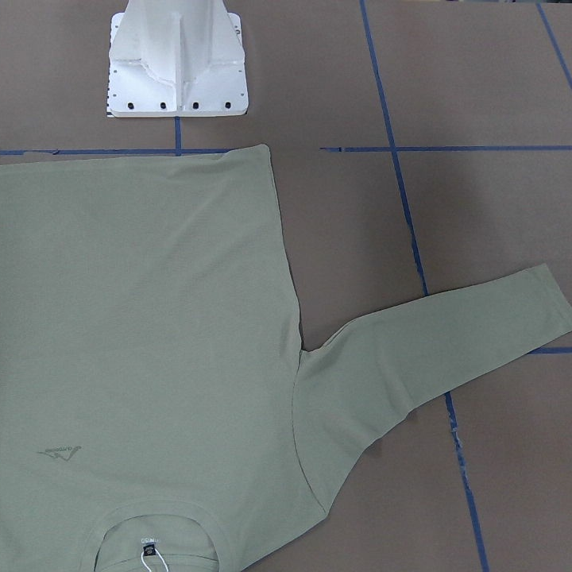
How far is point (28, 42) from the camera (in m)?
1.09
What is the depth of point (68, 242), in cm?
90.7
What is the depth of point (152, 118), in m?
1.02
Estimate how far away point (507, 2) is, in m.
1.20
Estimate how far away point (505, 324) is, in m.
0.88
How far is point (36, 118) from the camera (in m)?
1.01
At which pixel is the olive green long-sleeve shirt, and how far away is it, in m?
(143, 379), 0.814 m
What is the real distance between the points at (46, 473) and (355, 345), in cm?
49.0
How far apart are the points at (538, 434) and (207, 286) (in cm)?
54.2
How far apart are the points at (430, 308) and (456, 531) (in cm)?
32.9
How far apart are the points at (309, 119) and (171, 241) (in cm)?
37.5
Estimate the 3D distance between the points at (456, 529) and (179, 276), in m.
0.54
